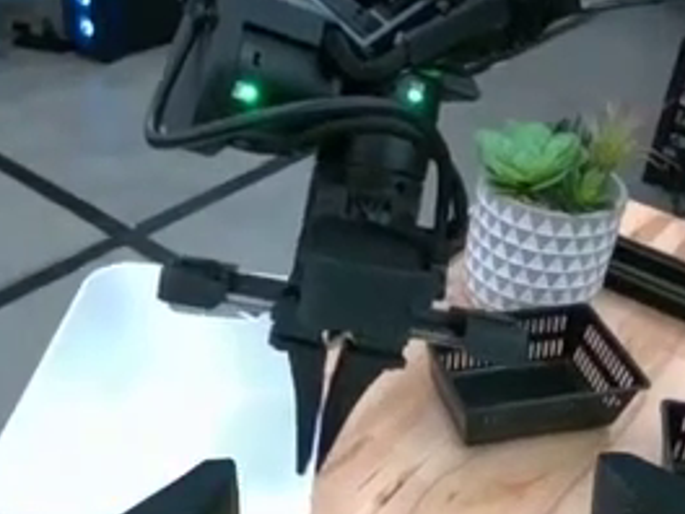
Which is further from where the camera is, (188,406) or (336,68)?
(188,406)

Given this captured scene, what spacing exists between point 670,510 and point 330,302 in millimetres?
305

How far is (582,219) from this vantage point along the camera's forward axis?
28.06 inches

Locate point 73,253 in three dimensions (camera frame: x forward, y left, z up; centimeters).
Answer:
(242.2, 77.1, 0.7)

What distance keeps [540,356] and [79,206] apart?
7.131 ft

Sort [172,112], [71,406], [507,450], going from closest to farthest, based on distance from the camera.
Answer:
[172,112]
[71,406]
[507,450]

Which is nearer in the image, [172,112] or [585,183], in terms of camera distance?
[172,112]

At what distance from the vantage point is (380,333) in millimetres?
394

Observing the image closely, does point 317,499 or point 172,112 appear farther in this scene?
point 317,499

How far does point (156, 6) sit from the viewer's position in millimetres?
3726

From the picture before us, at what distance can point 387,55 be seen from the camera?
0.383 m

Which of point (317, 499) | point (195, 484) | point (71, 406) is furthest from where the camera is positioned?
point (317, 499)

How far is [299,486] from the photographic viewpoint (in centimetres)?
43.4

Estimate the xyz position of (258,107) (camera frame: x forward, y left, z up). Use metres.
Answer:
(0.371, 0.036, 0.063)

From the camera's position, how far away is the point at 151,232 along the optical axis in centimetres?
254.2

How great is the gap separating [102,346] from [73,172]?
8.292 feet

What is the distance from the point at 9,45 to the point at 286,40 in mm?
3794

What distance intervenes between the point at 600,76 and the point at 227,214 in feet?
6.399

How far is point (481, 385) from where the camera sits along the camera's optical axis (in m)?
0.706

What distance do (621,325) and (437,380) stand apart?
21.5 cm

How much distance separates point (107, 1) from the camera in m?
3.549

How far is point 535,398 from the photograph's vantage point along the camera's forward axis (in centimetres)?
69.3

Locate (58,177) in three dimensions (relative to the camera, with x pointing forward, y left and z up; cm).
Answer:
(279.6, 93.4, 25.4)
